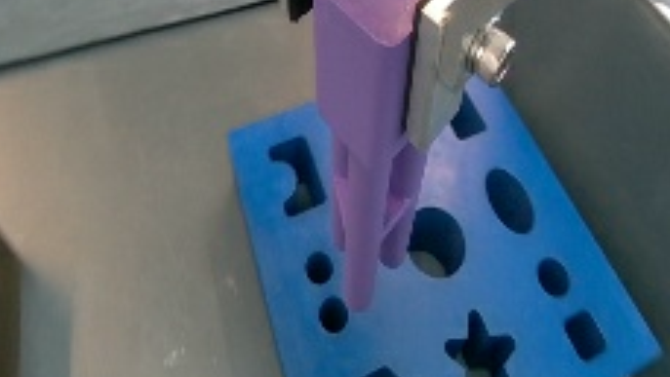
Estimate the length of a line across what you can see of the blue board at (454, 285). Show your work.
True size ≈ 23.1 cm
Opposite edges: (273, 331), (597, 250)
Size in pixels = √((597 − 273)² + (331 − 250)²) = 334 px
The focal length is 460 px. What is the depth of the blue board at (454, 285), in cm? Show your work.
Distance = focal length × true size / size in pixels = 460 × 23.1 / 334 = 31.8 cm
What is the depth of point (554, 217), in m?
0.338
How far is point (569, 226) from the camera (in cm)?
33.5
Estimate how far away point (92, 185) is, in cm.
38.5
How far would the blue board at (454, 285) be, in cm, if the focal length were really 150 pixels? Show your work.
Distance = focal length × true size / size in pixels = 150 × 23.1 / 334 = 10.4 cm
